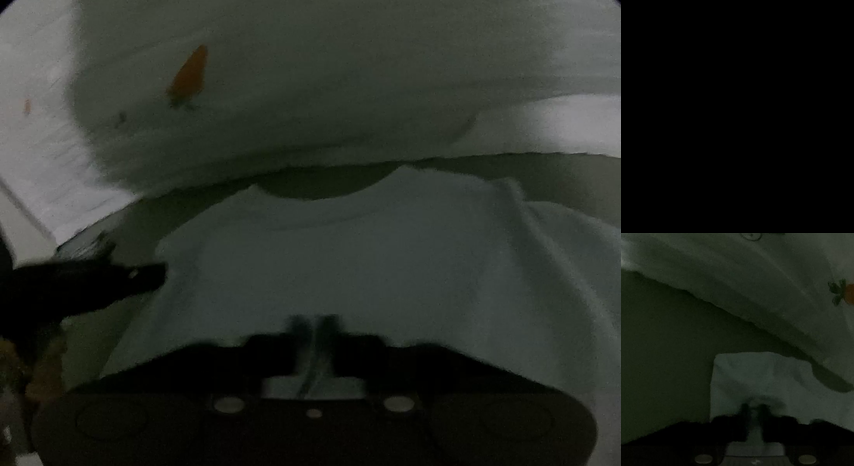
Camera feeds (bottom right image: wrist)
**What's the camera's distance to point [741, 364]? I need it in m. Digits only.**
0.208

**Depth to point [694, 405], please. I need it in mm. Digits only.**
159

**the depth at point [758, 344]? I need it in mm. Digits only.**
257

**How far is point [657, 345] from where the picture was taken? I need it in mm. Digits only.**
185

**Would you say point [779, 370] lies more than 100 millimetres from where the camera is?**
Yes.

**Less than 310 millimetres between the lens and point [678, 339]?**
Yes.

